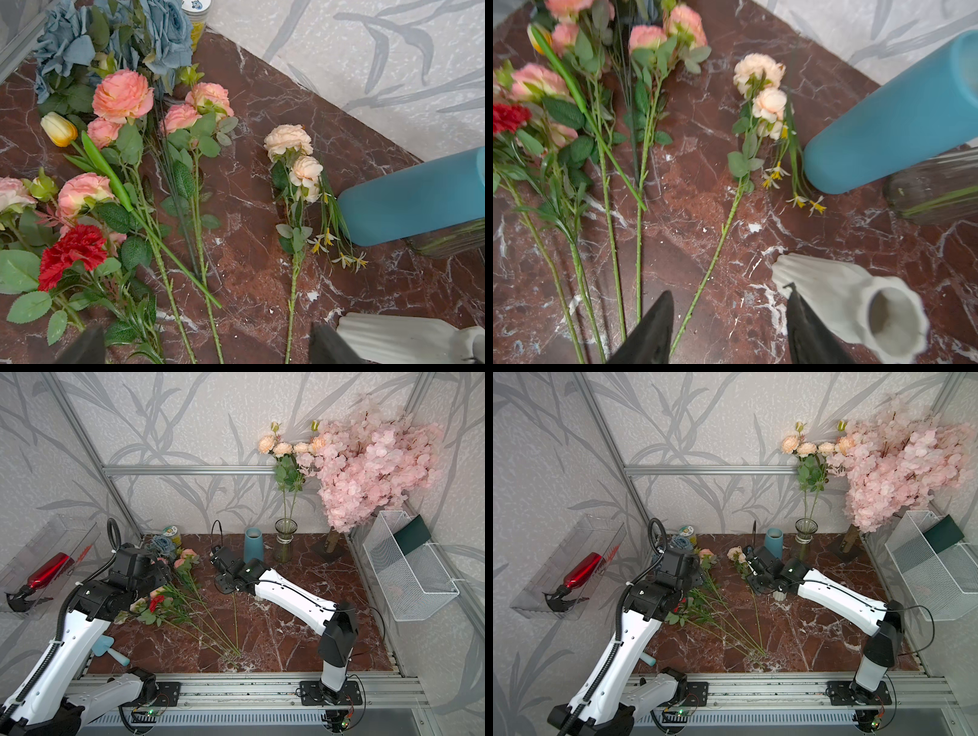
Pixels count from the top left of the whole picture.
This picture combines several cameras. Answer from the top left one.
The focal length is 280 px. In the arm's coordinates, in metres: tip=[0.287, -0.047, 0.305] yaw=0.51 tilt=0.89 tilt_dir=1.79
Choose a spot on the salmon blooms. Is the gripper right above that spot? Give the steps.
Salmon blooms: pixel (120, 94)
Spot straight below the gripper: (133, 311)
Offset right in the picture ≈ -0.040 m
Offset up in the picture ≈ 0.215 m
Picture right, in the arm's axes = (cos(yaw), sin(yaw)) = (cos(0.51), sin(0.51)) = (0.873, 0.488)
Picture up, in the arm's axes = (-sin(yaw), cos(yaw)) = (-0.488, 0.873)
Move = offset right × picture right + offset up × picture up = -0.040 × (0.873, 0.488) + 0.215 × (-0.488, 0.873) = (-0.140, 0.168) m
Goal = tip + move = (0.287, -0.047) + (-0.140, 0.168) = (0.147, 0.121) m
Distance to move = √((-0.140)² + 0.168²) = 0.219 m
Lined up (within 0.02 m)? 0.219 ≥ 0.02, so no
